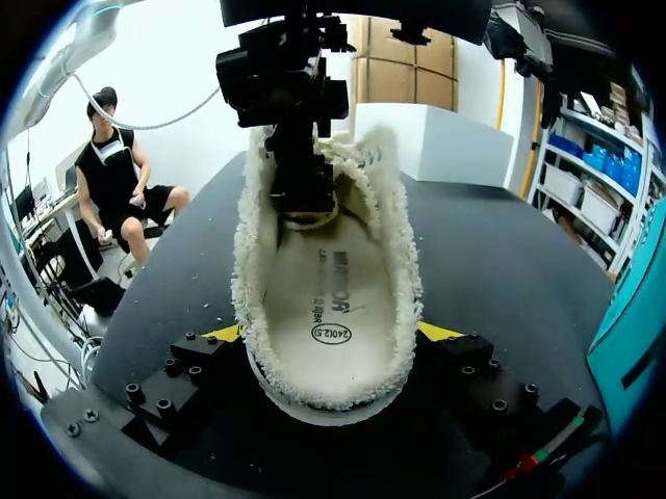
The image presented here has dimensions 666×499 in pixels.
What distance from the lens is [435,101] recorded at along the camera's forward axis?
47.45 inches

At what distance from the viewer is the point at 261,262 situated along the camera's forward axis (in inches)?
3.74

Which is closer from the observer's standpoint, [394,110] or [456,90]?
[394,110]

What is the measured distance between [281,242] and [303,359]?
0.247 ft

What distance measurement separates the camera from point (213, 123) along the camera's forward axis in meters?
1.16

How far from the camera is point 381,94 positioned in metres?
1.15

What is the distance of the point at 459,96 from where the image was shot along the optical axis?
3.892 feet

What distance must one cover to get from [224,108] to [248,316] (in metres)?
1.58

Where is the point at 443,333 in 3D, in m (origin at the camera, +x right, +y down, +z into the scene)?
(0.050, 0.039, 0.086)

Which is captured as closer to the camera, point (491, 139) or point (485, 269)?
point (485, 269)

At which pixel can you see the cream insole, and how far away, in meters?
(327, 297), 0.114 meters

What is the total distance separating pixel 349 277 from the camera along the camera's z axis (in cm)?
12.5

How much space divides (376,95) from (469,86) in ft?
2.50

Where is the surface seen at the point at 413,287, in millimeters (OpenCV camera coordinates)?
(34, 17, 90)

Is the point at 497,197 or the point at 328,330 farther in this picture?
the point at 497,197

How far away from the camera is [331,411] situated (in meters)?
0.06

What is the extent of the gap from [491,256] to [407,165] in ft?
0.87

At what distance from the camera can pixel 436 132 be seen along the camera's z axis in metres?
0.32
